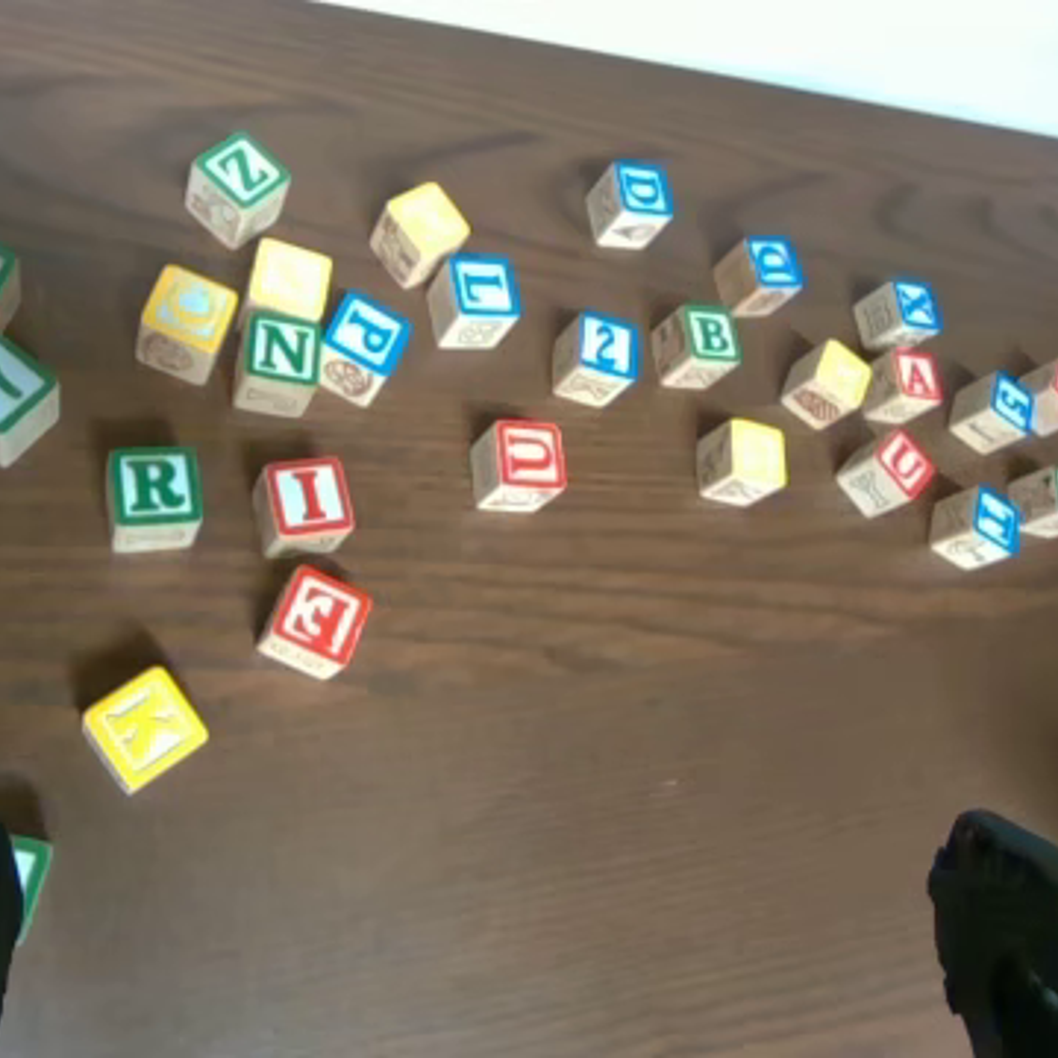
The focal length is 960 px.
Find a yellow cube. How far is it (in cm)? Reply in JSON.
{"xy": [145, 730], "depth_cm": 31.5}
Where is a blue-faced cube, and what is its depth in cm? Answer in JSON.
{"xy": [471, 292], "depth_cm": 42.1}
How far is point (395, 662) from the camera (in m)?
0.39
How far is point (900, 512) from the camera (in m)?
0.52
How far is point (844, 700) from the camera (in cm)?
46.6
